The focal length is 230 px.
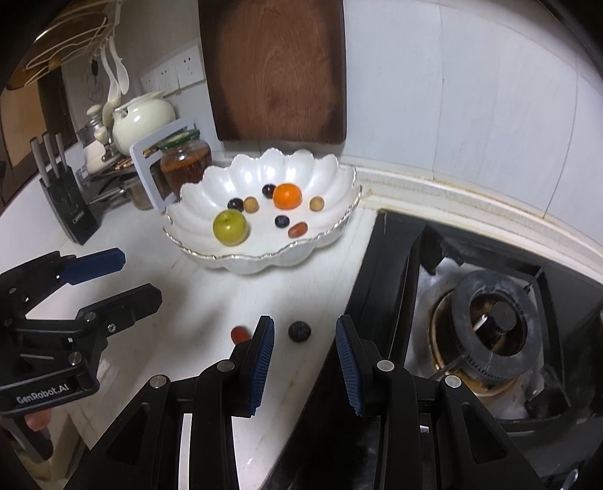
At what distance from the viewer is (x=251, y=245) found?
311 mm

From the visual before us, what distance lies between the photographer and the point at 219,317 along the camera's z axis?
0.244 meters

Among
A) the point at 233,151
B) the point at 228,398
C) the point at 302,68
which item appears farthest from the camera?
the point at 233,151

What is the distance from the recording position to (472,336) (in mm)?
148

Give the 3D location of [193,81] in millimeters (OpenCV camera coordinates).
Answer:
(-239, -380, 345)

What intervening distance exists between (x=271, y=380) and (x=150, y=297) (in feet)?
0.443

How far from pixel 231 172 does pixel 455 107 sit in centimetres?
39.5

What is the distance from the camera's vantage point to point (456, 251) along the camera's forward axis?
19.8cm

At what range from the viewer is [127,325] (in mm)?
91

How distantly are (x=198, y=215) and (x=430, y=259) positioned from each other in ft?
1.110

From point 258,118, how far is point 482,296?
1.379ft

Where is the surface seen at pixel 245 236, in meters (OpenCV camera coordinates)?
(-0.086, -0.033, 0.327)

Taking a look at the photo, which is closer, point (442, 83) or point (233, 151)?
point (442, 83)

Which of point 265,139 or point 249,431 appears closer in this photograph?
point 249,431

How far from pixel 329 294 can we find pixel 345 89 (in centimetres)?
29.3

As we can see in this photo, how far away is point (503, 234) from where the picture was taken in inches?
11.69

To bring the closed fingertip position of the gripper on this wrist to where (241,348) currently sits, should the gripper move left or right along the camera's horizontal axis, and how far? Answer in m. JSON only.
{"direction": "left", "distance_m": 0.028}

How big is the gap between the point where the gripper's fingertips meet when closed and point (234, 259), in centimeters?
11.0

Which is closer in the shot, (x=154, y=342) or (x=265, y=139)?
(x=154, y=342)

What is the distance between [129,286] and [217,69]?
0.405 metres

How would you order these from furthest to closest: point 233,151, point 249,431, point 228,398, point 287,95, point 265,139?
point 233,151 → point 265,139 → point 287,95 → point 249,431 → point 228,398

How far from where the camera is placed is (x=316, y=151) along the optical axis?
0.392 meters

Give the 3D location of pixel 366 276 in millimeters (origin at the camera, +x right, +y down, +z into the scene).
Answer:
(72, 20, 265)

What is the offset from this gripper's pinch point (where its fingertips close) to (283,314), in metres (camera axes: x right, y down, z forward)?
(-0.023, 0.022, 0.113)

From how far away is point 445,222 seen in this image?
0.320 metres

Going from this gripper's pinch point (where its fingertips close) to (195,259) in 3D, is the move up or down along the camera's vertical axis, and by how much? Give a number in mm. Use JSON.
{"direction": "up", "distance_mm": 36}

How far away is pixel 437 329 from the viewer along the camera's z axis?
0.194m
